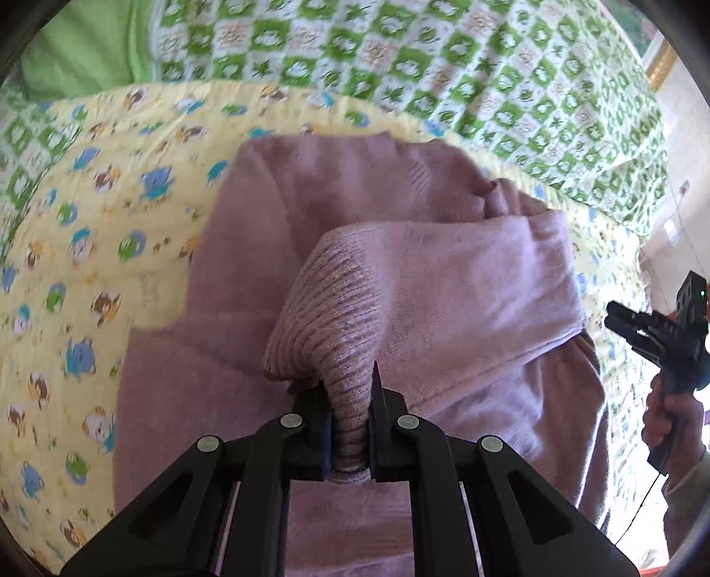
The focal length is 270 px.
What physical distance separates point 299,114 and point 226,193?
13.6 cm

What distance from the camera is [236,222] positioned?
166 millimetres

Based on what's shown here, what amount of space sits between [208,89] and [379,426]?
0.34 m

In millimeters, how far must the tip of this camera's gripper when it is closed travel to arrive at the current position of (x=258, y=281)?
77

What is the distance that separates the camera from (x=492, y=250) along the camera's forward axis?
0.616 ft

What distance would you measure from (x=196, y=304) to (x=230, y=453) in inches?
4.32

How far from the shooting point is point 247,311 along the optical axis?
154 millimetres

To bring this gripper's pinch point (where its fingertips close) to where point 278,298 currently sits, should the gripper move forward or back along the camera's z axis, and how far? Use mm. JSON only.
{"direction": "forward", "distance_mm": 31}

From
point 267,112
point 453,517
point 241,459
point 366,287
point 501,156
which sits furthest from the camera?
point 501,156

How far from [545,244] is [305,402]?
0.27 metres

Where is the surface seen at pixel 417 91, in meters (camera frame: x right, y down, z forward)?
(0.085, -0.252, 0.266)

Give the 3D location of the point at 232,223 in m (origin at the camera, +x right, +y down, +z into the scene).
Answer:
(-0.078, -0.046, 0.166)

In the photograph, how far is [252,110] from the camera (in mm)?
219

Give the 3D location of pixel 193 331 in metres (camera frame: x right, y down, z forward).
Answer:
(-0.091, 0.022, 0.139)

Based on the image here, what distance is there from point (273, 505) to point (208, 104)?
321 millimetres

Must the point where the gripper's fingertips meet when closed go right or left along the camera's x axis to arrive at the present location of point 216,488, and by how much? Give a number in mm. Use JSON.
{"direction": "left", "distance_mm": 34}

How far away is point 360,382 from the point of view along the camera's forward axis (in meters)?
0.09

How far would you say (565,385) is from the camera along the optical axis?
20.6 cm

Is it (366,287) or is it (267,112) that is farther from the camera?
(267,112)

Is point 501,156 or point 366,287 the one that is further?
point 501,156

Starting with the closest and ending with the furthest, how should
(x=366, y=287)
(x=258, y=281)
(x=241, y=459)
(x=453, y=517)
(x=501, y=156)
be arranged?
(x=453, y=517) < (x=241, y=459) < (x=366, y=287) < (x=258, y=281) < (x=501, y=156)

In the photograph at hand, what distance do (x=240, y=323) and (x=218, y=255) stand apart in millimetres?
47

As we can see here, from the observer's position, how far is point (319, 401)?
0.08 metres

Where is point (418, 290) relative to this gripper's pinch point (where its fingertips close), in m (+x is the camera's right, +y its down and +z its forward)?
(0.042, -0.036, 0.033)

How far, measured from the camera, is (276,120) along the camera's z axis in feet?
0.73

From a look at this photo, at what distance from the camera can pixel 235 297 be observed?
0.15 metres

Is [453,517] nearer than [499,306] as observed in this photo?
Yes
